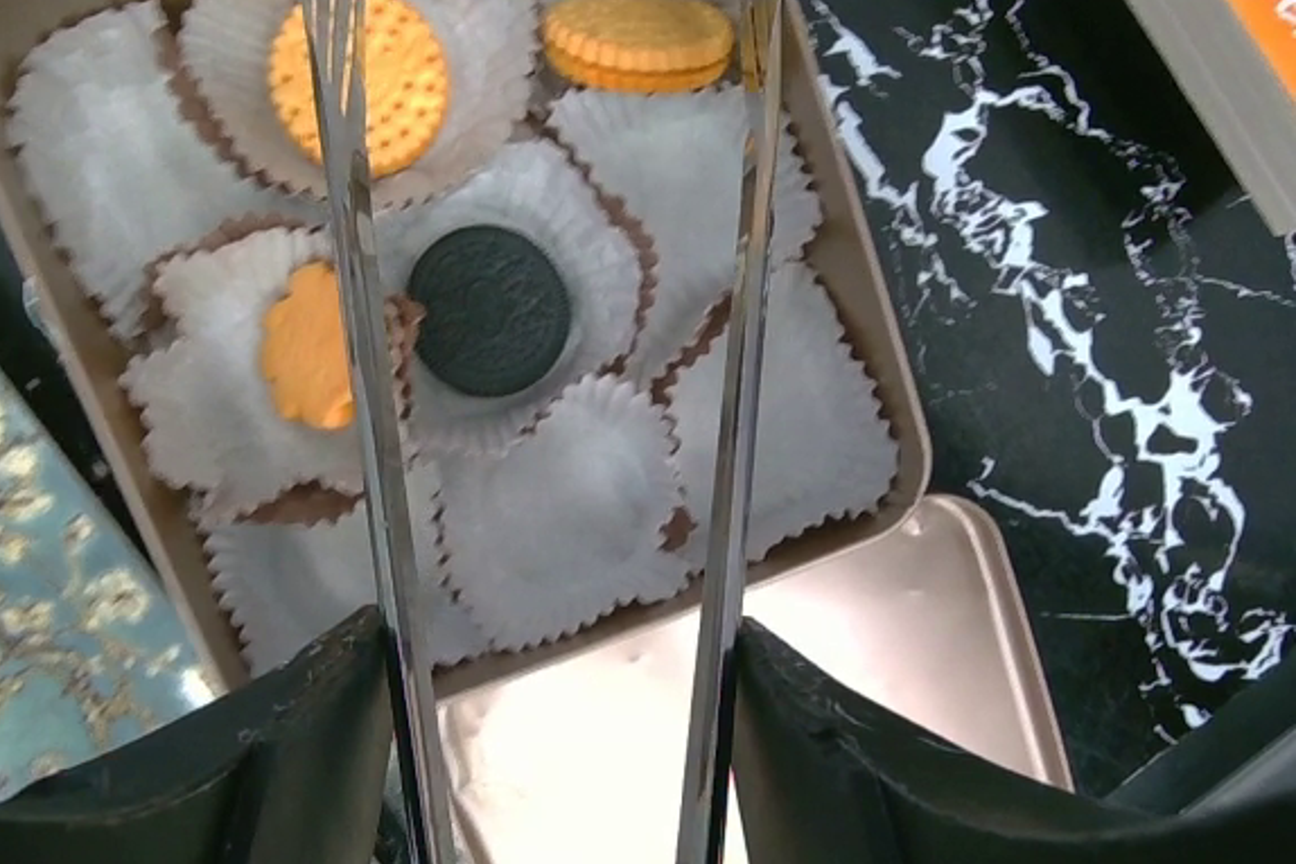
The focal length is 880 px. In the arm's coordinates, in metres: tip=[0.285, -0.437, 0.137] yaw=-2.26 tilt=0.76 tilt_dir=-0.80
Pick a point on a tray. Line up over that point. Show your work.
Tray: pixel (565, 754)
Going straight down, the gripper lands at: (534, 547)
Error right in the image: about 0.012 m
Error up in the image: about -0.069 m
Image right, in the arm's axes = (cos(yaw), sin(yaw)) = (cos(-2.26), sin(-2.26)) = (-0.636, -0.772)
Image up, in the arm's axes = (-sin(yaw), cos(yaw)) = (0.772, -0.636)
Move = error right * image right + error up * image up = 0.012 * (-0.636, -0.772) + (-0.069) * (0.772, -0.636) = (-0.061, 0.035) m
New position = tip + move = (0.285, -0.437) + (-0.061, 0.035) = (0.224, -0.402) m
Distance to move = sqrt((-0.061)^2 + 0.035^2) = 0.070 m
Lined up to begin with (within 0.02 m)? 0.070 >= 0.02, so no
